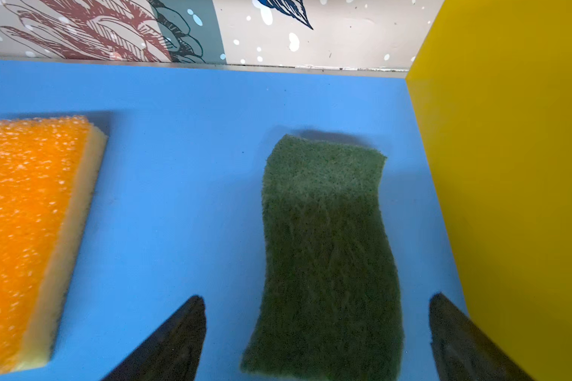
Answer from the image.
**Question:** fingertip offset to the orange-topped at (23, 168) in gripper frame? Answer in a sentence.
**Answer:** My fingers reach the orange-topped once I move 15 cm left, 3 cm up and 5 cm forward.

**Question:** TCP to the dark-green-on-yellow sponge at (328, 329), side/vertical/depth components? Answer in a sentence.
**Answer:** Your fingertips get to the dark-green-on-yellow sponge if you move the hand 0 cm right, 2 cm down and 1 cm forward.

